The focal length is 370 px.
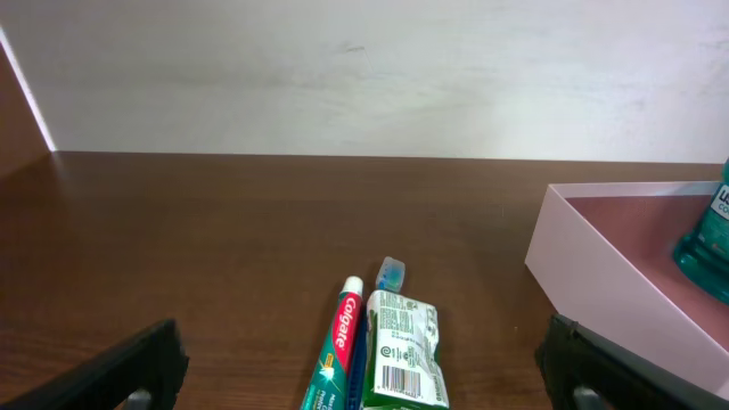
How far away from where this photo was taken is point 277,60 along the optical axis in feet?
1.80

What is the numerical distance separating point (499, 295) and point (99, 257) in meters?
0.41

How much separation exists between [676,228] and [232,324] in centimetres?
44.0

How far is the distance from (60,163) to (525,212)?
0.71 metres

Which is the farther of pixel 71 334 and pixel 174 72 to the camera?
pixel 174 72

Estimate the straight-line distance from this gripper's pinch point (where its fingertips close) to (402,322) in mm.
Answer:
176

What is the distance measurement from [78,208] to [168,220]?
128mm

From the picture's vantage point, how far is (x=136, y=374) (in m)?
0.08

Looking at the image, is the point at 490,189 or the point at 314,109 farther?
the point at 314,109

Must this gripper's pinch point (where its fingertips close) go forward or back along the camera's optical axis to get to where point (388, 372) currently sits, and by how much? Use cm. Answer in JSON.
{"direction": "forward", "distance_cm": 13.3}

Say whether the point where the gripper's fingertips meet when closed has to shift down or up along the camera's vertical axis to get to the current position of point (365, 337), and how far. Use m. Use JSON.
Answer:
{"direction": "down", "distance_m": 0.065}

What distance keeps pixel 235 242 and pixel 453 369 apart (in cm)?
26.4

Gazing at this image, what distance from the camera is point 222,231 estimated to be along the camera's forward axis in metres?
0.43

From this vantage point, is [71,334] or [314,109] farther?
[314,109]

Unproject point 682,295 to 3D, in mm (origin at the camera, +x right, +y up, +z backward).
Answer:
(299, -84, -344)

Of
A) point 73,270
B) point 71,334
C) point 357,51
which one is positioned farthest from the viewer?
point 357,51

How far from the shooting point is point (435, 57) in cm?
54.1

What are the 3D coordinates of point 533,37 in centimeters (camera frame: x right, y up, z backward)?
(23.9, 24.2, -52.4)

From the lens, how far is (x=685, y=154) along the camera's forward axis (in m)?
0.61

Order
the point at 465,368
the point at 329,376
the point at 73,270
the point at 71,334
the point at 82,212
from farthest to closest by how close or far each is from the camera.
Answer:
1. the point at 82,212
2. the point at 73,270
3. the point at 71,334
4. the point at 465,368
5. the point at 329,376

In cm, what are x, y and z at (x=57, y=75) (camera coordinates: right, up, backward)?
(-47.8, 20.2, -56.6)

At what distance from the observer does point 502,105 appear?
57.7cm

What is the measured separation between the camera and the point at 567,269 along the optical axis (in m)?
0.31

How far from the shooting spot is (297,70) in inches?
21.84

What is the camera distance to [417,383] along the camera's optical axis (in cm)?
22.9

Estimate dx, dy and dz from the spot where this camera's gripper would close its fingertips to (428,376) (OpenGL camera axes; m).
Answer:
(0.041, -0.075, -0.140)

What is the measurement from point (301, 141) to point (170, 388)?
0.55 meters
